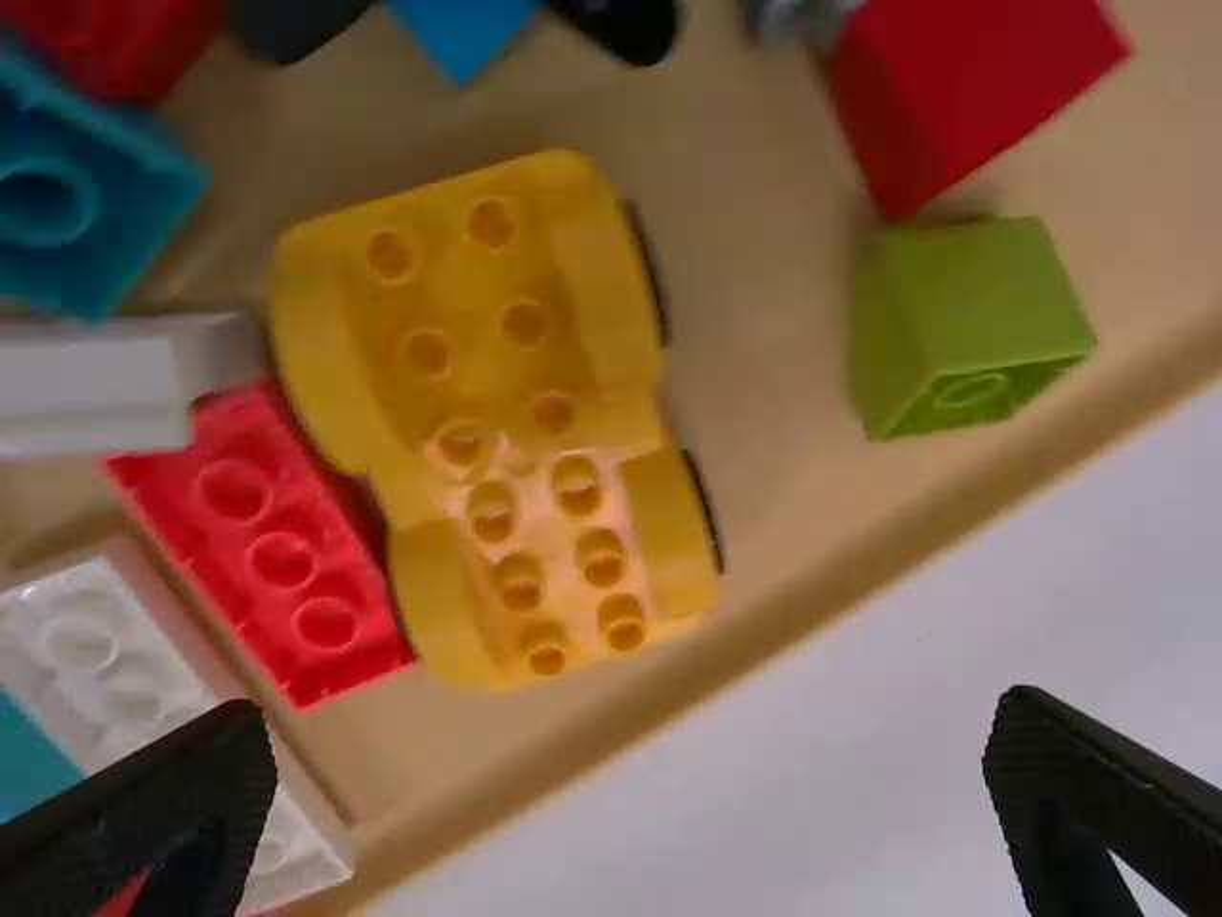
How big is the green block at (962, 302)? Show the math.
True size ≈ 4.2 cm
Edges: (949, 222), (983, 423)
Size in pixels = √((983 - 949)² + (423 - 222)²) = 204 px
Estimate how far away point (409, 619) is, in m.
0.131
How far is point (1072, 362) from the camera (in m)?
0.134
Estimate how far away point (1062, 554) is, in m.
0.189
